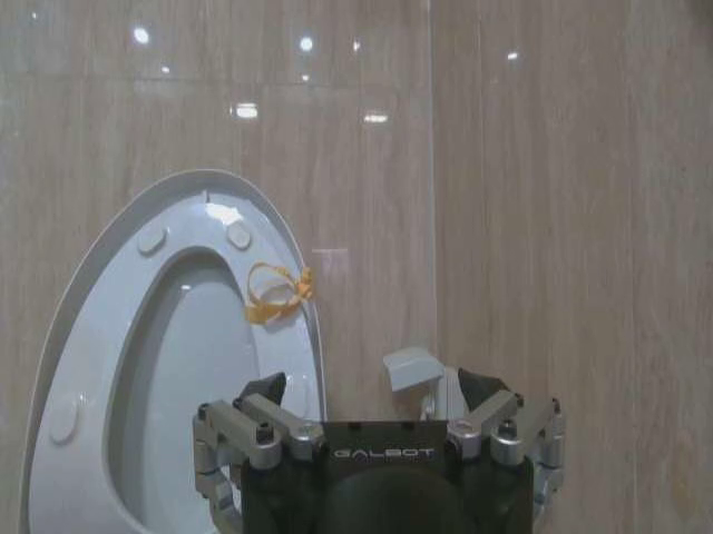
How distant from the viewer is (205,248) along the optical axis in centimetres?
49.5

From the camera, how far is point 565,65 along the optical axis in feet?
1.331

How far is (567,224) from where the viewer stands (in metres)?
0.402

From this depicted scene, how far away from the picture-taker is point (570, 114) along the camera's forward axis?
0.397 metres

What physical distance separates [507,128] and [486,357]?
0.267 metres

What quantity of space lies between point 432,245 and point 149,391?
0.594m

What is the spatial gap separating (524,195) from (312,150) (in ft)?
1.566

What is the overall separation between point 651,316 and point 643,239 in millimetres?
49

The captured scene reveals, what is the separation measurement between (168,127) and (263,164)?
204 millimetres

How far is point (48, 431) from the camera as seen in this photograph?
41.9 cm

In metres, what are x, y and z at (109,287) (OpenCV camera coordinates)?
(-0.330, 0.014, 0.482)

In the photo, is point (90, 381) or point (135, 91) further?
point (135, 91)

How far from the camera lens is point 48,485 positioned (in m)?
0.410

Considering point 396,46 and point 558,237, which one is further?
point 396,46

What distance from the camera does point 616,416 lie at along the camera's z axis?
1.092 ft

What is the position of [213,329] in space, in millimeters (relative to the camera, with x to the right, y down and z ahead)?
(-202, 59, 509)

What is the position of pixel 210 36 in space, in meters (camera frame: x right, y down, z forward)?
(-0.325, -0.391, 0.796)

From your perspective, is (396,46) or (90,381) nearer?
(90,381)

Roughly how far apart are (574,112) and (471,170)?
0.831 ft

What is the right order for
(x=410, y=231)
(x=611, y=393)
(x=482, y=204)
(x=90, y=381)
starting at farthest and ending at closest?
(x=410, y=231)
(x=482, y=204)
(x=90, y=381)
(x=611, y=393)

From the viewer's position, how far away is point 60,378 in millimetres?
442

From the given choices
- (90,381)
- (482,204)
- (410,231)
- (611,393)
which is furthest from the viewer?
(410,231)

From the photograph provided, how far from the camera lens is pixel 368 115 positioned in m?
0.836
